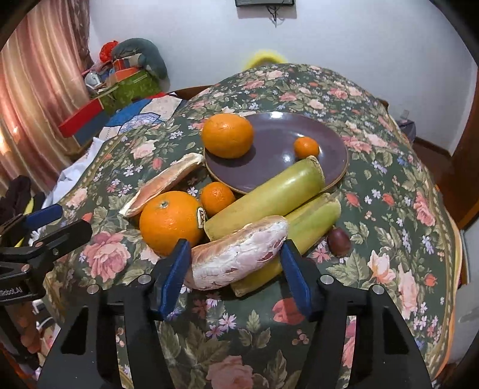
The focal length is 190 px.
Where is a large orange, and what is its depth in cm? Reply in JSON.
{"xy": [227, 134], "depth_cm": 20.9}
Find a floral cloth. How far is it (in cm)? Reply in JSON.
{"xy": [218, 340], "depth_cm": 10.5}
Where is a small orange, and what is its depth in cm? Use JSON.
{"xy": [307, 146], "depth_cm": 20.8}
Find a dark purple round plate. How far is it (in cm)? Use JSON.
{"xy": [270, 154], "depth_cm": 24.4}
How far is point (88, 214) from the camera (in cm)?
19.6
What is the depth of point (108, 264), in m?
0.15
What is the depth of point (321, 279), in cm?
7.0
